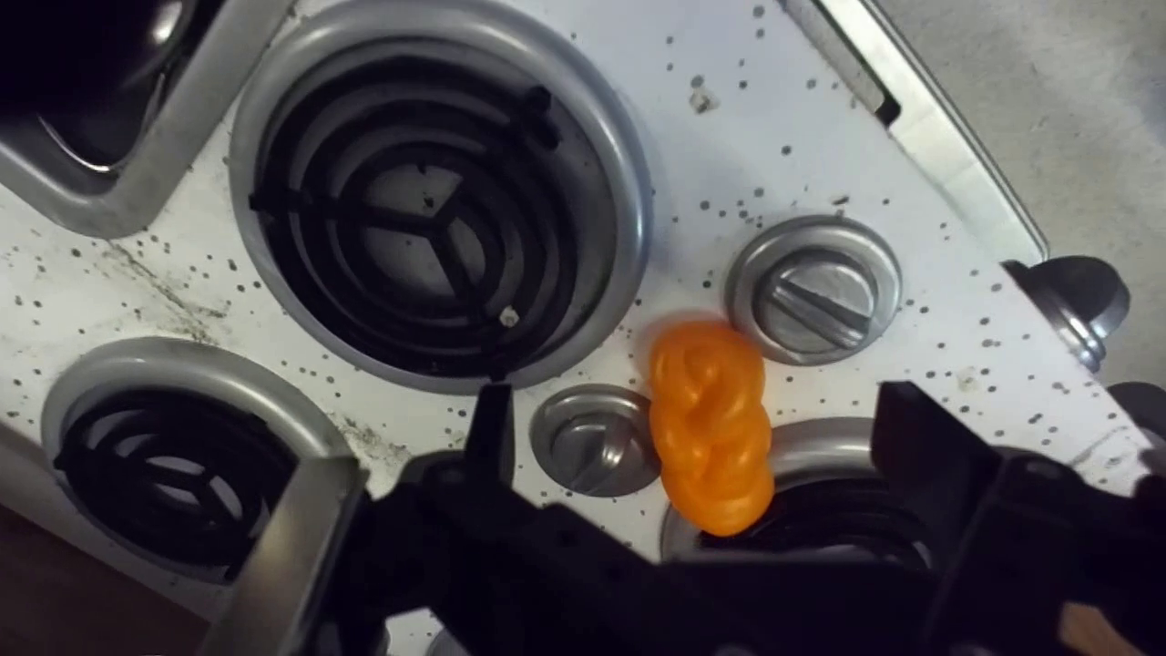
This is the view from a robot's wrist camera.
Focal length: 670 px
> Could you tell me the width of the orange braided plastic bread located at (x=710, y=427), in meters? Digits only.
0.040
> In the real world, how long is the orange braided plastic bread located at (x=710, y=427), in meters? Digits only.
0.075
